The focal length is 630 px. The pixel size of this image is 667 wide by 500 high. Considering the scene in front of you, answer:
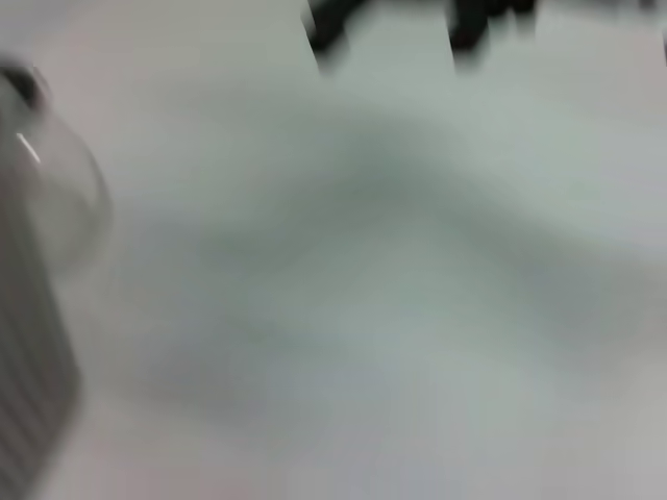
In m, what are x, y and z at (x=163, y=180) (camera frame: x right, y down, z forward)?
(-0.112, -0.050, 0.436)

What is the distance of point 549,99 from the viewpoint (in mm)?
526

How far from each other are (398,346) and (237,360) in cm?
9.2

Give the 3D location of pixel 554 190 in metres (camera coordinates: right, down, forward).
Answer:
(0.164, -0.046, 0.458)

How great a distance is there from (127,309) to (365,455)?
0.157m

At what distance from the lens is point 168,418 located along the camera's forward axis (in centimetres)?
32.8

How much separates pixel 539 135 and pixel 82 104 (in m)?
0.348

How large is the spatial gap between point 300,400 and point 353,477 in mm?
48

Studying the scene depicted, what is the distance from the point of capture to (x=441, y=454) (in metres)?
0.328

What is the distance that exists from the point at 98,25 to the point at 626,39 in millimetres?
474

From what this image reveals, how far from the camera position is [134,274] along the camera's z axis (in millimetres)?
383

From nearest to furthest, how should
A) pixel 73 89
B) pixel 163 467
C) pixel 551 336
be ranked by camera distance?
pixel 163 467
pixel 551 336
pixel 73 89

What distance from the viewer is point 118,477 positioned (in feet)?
1.010

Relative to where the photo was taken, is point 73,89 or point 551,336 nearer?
point 551,336

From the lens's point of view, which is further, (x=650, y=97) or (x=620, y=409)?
(x=650, y=97)

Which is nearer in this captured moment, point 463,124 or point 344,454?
point 344,454

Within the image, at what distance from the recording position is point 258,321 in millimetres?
369

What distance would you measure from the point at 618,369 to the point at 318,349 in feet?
0.564

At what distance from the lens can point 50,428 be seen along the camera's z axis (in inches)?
12.58

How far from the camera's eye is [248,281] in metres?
0.386

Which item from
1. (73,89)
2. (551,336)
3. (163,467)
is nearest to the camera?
(163,467)

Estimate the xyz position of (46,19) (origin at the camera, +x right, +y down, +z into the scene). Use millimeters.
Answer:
(-239, -201, 548)

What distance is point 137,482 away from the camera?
0.307m
